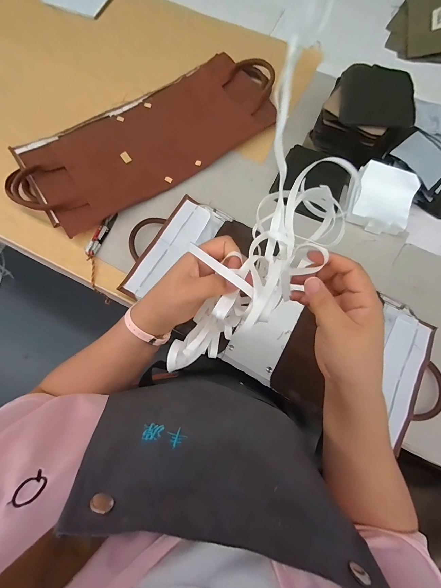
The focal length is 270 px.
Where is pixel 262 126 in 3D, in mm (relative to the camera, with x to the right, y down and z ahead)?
(93, -374, 609)

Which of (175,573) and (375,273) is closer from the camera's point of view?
(175,573)

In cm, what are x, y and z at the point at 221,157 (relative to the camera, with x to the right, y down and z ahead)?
(0.2, -29.7, 59.3)

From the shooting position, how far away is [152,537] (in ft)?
0.563

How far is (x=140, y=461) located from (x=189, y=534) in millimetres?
59

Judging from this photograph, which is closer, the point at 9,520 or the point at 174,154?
the point at 9,520

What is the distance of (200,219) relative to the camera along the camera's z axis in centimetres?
54.2

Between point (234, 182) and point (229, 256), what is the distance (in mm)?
354

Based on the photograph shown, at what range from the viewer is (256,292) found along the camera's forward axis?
243mm

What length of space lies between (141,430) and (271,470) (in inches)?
4.72

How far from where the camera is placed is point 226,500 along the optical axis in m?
0.198

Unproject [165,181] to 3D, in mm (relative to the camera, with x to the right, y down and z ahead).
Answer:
(-116, -238, 574)

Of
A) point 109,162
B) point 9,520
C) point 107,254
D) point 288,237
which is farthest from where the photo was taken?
point 109,162

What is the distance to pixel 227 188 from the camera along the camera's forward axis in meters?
0.566

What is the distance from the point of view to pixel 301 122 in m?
0.626

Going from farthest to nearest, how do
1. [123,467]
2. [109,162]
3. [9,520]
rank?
[109,162] > [123,467] > [9,520]

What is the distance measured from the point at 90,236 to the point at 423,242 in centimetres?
68.1

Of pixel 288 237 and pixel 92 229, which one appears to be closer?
pixel 288 237

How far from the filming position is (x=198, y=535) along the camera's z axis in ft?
0.568

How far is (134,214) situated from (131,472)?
0.468 meters

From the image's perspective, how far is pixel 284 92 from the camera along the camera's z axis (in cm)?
28.0

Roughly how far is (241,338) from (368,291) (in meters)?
0.268

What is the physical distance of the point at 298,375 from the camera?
0.440 m
